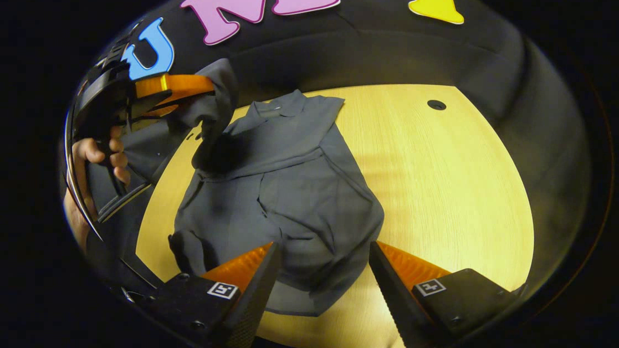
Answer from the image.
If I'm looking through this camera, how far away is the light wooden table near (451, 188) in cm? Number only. 23.3
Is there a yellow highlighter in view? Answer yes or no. No
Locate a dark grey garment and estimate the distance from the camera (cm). (290, 188), 33.0 cm
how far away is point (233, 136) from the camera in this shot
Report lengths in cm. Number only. 50.4
